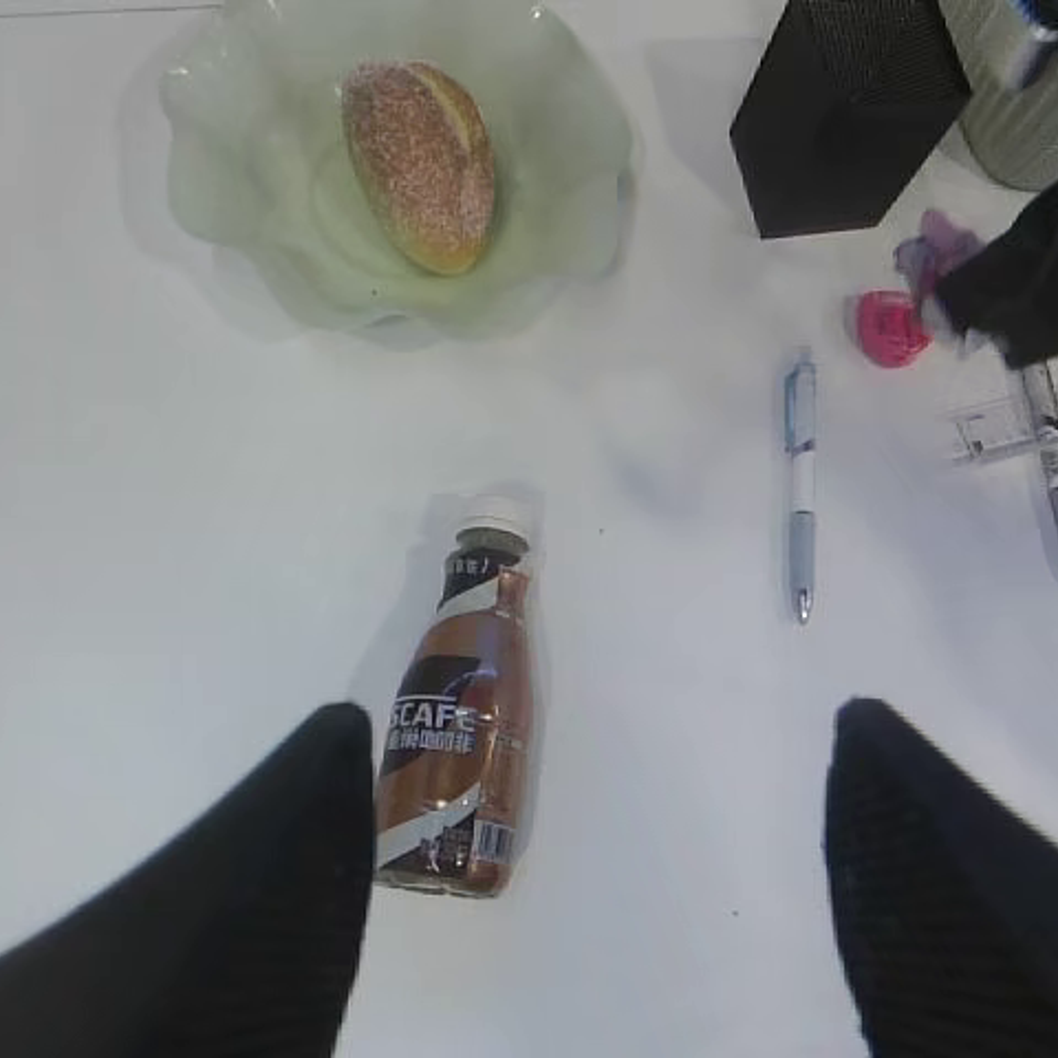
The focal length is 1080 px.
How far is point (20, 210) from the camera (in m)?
0.522
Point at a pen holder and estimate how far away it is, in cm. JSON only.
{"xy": [858, 89], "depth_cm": 49.9}
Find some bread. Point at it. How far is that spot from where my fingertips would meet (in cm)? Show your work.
Where the fingertips would meet: pixel (603, 778), depth ≈ 12.0 cm
Bread: pixel (417, 137), depth ≈ 50.1 cm
Ahead = object depth − fingertip depth = 50.1 − 12.0 = 38.1 cm
Right of the fingertips ≈ -7.9 cm
Down from the fingertips ≈ -19.5 cm
Total distance = √(ahead² + right² + down²) = √(38.1² + (-7.9)² + (-19.5)²) = 43.5 cm
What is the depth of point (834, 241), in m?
0.603
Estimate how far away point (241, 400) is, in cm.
50.9
